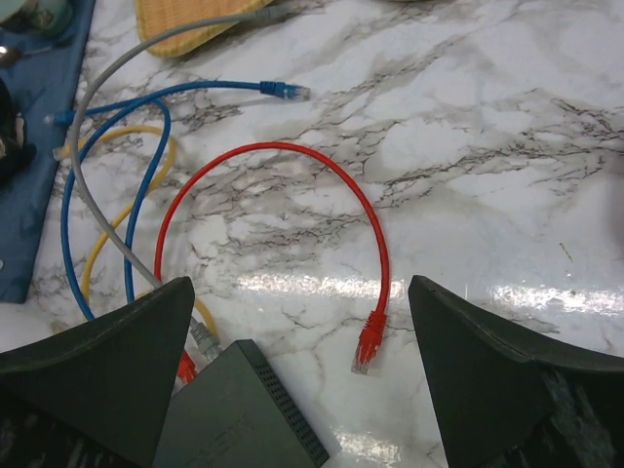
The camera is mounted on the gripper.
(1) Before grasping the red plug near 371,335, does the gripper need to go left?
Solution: no
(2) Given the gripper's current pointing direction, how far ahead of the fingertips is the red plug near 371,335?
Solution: 0.032 meters
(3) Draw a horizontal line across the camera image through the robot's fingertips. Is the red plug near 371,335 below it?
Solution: yes
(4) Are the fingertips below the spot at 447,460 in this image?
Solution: no
